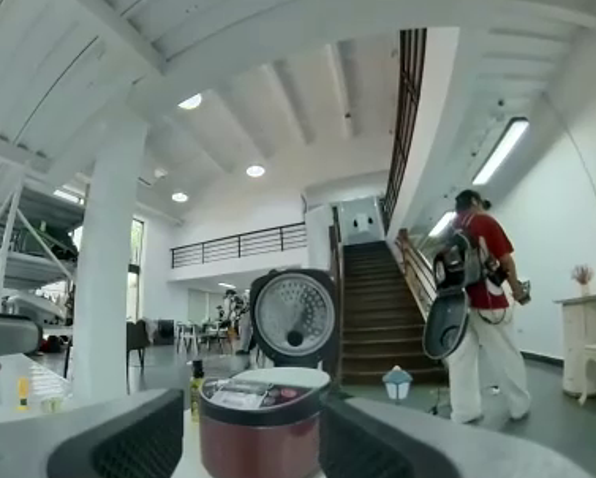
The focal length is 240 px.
Taking depth into account, pixel x=266, y=434 and the cooker near x=263, y=448 are 25 millimeters apart.
Pixel x=294, y=421 lies at a distance from pixel x=158, y=453 of about 304 millimeters.
Measured in 3D, the distance from pixel x=130, y=331 to pixel x=150, y=108 is 2590 millimeters.
Between pixel x=266, y=434 and pixel x=279, y=178, the more distant from the lens is pixel x=279, y=178.
